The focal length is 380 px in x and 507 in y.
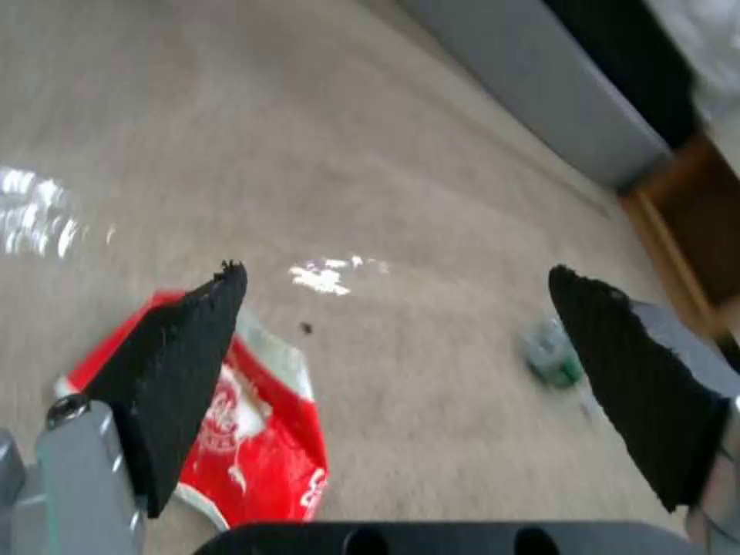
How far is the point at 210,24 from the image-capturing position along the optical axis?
17.57 inches

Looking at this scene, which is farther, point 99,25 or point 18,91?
point 99,25

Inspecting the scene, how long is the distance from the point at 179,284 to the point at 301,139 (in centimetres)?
21.9

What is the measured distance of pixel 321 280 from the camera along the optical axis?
1.270 ft

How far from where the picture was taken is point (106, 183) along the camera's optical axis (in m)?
0.298

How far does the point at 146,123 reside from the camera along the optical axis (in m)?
0.341

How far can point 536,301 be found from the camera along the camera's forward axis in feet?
2.116

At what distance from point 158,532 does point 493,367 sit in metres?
0.400

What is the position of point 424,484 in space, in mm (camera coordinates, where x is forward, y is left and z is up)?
(361, -52, -149)

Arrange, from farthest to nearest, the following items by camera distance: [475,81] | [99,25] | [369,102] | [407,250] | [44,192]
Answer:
[475,81] → [369,102] → [407,250] → [99,25] → [44,192]

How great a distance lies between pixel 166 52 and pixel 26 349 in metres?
0.262

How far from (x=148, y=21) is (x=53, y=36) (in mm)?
92

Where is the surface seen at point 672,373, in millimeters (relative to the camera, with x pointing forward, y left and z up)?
(80, -65, -15)

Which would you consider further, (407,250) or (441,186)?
(441,186)

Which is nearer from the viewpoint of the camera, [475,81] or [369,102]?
[369,102]

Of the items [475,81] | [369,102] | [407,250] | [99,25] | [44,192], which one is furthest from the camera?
[475,81]

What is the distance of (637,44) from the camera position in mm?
940

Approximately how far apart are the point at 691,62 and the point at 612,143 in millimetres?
222

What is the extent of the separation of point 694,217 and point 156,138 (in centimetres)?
160.4

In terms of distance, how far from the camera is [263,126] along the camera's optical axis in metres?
0.428

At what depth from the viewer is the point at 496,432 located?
1.476ft

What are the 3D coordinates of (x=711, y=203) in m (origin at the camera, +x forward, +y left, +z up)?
(1.228, -1.119, 0.185)

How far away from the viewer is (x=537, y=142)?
1.030 meters
